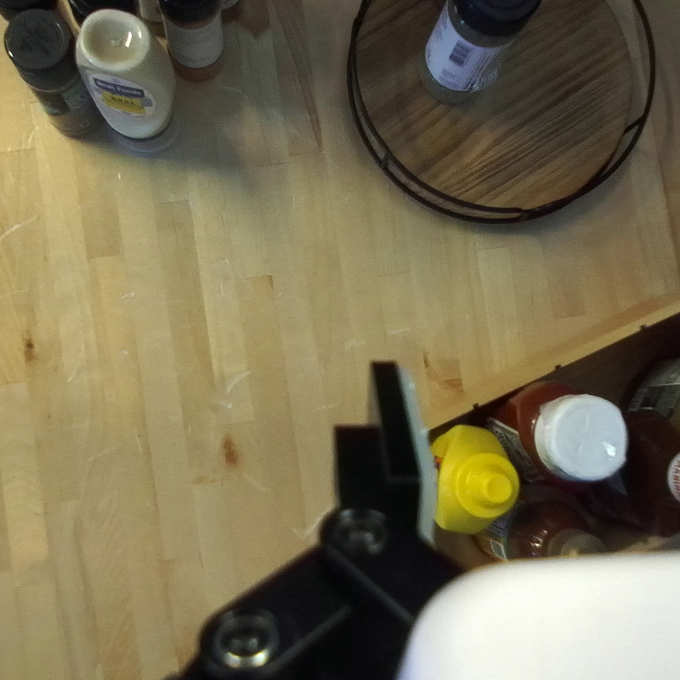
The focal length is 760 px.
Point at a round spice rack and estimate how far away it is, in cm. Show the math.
Pixel: (500, 156)
Edges: (351, 111), (649, 111)
Span in the image = 649 - 351 = 298 px
Real span: about 24.5 cm
Distance = focal length * real span / span in the image = 760 * 24.5 / 298 = 62.5 cm
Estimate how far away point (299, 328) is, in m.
0.60
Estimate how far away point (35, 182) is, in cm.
59.5
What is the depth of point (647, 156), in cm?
64.0
